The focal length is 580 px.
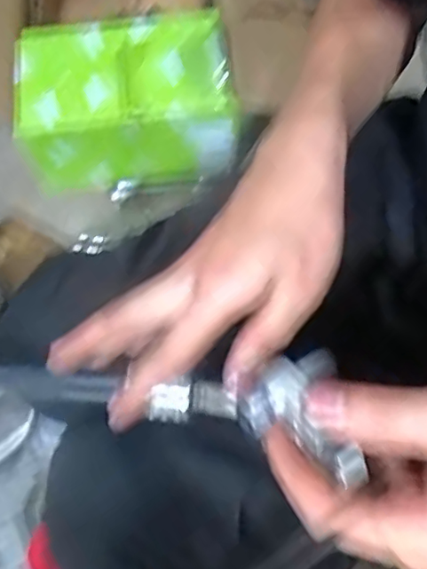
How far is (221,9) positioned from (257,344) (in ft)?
2.188

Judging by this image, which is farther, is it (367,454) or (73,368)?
(73,368)

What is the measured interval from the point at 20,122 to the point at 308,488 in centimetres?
65.3

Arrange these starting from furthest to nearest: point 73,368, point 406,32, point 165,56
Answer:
1. point 165,56
2. point 406,32
3. point 73,368

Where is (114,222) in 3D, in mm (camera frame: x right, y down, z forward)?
(-153, -96, 878)

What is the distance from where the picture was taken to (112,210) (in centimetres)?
88.1

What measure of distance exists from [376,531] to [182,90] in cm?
63.0

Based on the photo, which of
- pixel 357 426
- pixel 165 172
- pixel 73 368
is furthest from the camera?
pixel 165 172

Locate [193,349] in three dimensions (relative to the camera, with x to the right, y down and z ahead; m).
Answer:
(-0.010, 0.030, 0.273)

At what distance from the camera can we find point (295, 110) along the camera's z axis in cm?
31.1

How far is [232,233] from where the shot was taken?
0.275m

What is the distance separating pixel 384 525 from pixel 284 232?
0.125m

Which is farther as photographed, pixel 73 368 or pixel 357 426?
pixel 73 368

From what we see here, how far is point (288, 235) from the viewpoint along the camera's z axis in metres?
0.265

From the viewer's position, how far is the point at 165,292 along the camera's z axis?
0.285 metres

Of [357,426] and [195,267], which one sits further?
[195,267]

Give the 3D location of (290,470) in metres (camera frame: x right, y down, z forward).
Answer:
(0.030, 0.073, 0.231)

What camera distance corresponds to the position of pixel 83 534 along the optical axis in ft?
0.990

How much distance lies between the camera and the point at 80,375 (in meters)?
0.305

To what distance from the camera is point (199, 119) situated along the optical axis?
73.0 centimetres

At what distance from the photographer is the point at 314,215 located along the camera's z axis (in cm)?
27.1

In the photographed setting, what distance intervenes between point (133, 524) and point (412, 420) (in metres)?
0.165

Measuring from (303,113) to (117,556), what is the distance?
25.1cm
